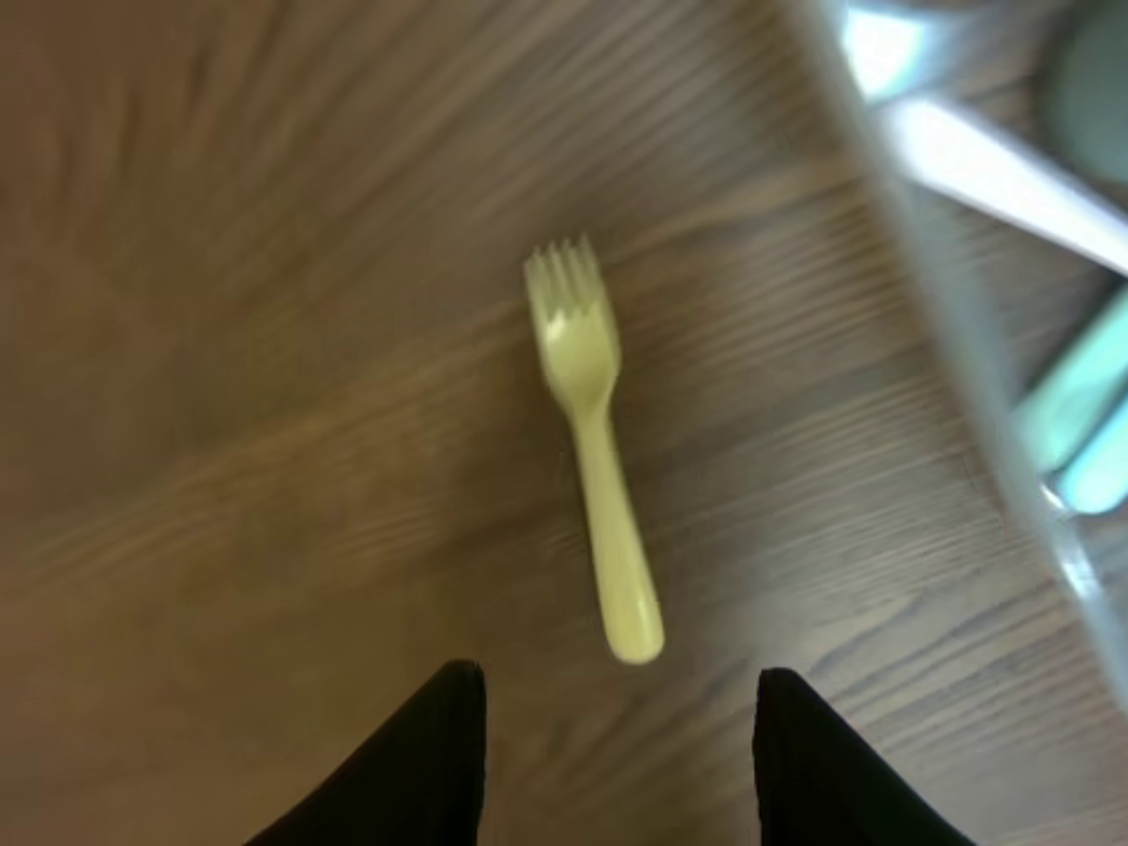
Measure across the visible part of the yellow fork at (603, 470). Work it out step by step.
Actual size ≈ 15.9 cm
Edges: (558, 244), (642, 661)
Apparent size = √((642 - 558)² + (661 - 244)²) = 425 px
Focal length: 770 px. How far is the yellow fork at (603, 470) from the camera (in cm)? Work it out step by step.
Depth = focal length × actual size / apparent size = 770 × 15.9 / 425 = 28.8 cm
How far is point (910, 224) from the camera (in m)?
0.247
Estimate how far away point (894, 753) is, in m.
0.308
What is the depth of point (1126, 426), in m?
0.259
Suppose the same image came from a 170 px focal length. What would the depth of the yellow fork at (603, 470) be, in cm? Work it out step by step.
Depth = focal length × actual size / apparent size = 170 × 15.9 / 425 = 6.4 cm
